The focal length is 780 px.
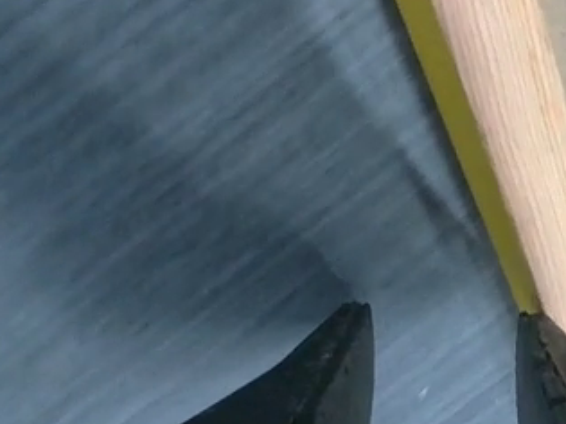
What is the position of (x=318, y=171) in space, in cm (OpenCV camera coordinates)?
(0.7, -0.7, 13.3)

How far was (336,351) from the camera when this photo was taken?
11.8cm

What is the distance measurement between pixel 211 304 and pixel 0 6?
5.9cm

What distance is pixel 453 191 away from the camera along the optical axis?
14.1cm

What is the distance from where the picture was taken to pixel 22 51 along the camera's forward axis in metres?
0.112

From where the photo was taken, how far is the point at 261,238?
0.137m

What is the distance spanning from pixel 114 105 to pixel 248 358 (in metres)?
0.057

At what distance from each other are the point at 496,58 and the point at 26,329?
3.46 inches

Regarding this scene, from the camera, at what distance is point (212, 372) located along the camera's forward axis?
15.1 cm

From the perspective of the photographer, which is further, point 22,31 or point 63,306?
point 63,306

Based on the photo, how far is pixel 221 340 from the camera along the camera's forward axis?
0.147 meters

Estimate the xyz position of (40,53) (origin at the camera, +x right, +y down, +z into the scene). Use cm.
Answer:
(-3.1, -2.1, 11.3)

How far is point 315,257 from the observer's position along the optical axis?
0.466 ft

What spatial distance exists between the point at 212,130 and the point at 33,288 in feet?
0.124

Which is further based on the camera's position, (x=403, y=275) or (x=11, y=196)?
(x=403, y=275)

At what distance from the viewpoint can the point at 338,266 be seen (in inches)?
5.69

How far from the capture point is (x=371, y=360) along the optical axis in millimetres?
139

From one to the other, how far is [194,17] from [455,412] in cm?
10.9

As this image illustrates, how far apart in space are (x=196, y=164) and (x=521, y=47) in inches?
2.19

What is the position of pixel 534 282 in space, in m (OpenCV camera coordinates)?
(0.052, 0.015, 0.154)

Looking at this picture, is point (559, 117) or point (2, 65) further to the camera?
point (559, 117)
